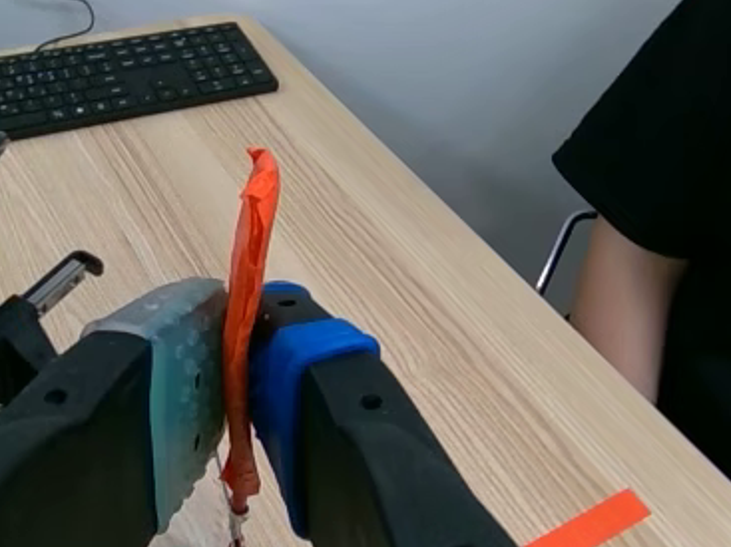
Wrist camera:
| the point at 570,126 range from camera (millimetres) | 920 |
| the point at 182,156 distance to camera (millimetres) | 671 |
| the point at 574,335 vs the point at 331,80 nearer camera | point at 574,335 |
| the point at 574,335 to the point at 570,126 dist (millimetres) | 410 |
